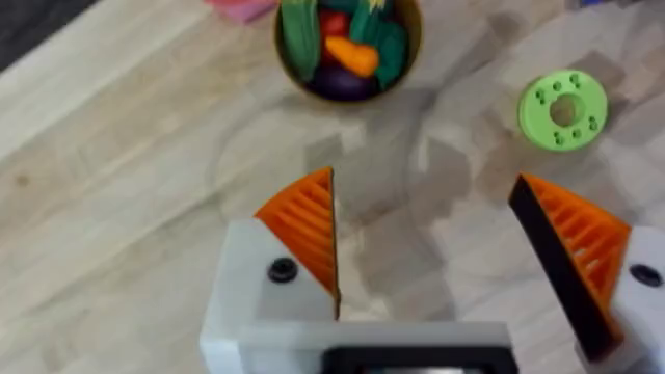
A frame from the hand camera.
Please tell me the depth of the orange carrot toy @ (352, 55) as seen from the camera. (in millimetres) 391 mm
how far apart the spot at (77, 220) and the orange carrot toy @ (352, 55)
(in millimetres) 408 mm
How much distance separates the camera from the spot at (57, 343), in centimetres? 49.4 cm
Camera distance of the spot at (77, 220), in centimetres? 49.3 cm
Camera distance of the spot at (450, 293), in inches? 18.0 in
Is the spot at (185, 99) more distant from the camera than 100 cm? no
